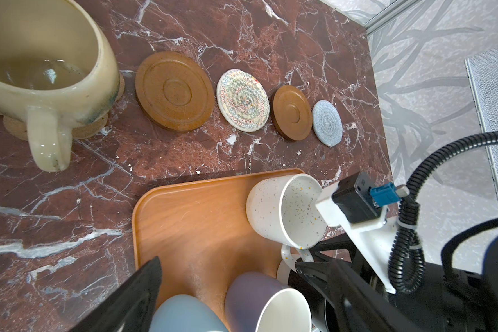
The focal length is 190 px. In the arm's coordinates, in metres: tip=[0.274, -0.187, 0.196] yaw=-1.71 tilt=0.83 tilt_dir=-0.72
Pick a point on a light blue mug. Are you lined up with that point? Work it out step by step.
Light blue mug: pixel (184, 314)
Where the gripper would land if it went straight down: (169, 230)
Error right in the picture ≈ 0.005 m
Error up in the picture ≈ -0.067 m
Picture right, in the arm's axes = (cos(yaw), sin(yaw)) = (cos(-1.71), sin(-1.71)) = (-0.139, -0.990)
Picture up, in the arm's axes = (-sin(yaw), cos(yaw)) = (0.990, -0.139)
Move = error right × picture right + error up × picture up = 0.005 × (-0.139, -0.990) + (-0.067) × (0.990, -0.139) = (-0.067, 0.004) m
Target = tip + move = (0.274, -0.187) + (-0.067, 0.004) = (0.207, -0.183) m
Distance to move = √((-0.067)² + 0.004²) = 0.067 m
Lined up (within 0.02 m)? 0.067 ≥ 0.02, so no
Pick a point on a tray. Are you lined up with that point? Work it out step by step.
Tray: pixel (191, 227)
Where the gripper would land if it went straight down: (169, 230)
Error right in the picture ≈ 0.029 m
Error up in the picture ≈ 0.002 m
Picture right, in the arm's axes = (cos(yaw), sin(yaw)) = (cos(-1.71), sin(-1.71)) = (-0.139, -0.990)
Picture up, in the arm's axes = (-sin(yaw), cos(yaw)) = (0.990, -0.139)
Move = error right × picture right + error up × picture up = 0.029 × (-0.139, -0.990) + 0.002 × (0.990, -0.139) = (-0.002, -0.029) m
Target = tip + move = (0.274, -0.187) + (-0.002, -0.029) = (0.272, -0.216) m
Distance to move = √((-0.002)² + (-0.029)²) = 0.029 m
Lined up (within 0.02 m)? 0.029 ≥ 0.02, so no
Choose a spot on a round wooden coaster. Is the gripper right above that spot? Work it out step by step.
Round wooden coaster: pixel (172, 84)
Where the gripper would land if it went straight down: (169, 230)
Error right in the picture ≈ -0.010 m
Error up in the picture ≈ 0.189 m
Picture right, in the arm's axes = (cos(yaw), sin(yaw)) = (cos(-1.71), sin(-1.71)) = (-0.139, -0.990)
Picture up, in the arm's axes = (-sin(yaw), cos(yaw)) = (0.990, -0.139)
Move = error right × picture right + error up × picture up = -0.010 × (-0.139, -0.990) + 0.189 × (0.990, -0.139) = (0.189, -0.016) m
Target = tip + move = (0.274, -0.187) + (0.189, -0.016) = (0.463, -0.203) m
Distance to move = √(0.189² + (-0.016)²) = 0.190 m
Lined up (within 0.02 m)? 0.190 ≥ 0.02, so no
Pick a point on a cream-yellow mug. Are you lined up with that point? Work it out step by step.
Cream-yellow mug: pixel (47, 74)
Where the gripper would land if it went straight down: (169, 230)
Error right in the picture ≈ -0.136 m
Error up in the picture ≈ 0.158 m
Picture right, in the arm's axes = (cos(yaw), sin(yaw)) = (cos(-1.71), sin(-1.71)) = (-0.139, -0.990)
Picture up, in the arm's axes = (-sin(yaw), cos(yaw)) = (0.990, -0.139)
Move = error right × picture right + error up × picture up = -0.136 × (-0.139, -0.990) + 0.158 × (0.990, -0.139) = (0.175, 0.113) m
Target = tip + move = (0.274, -0.187) + (0.175, 0.113) = (0.449, -0.074) m
Distance to move = √(0.175² + 0.113²) = 0.208 m
Lined up (within 0.02 m)? 0.208 ≥ 0.02, so no
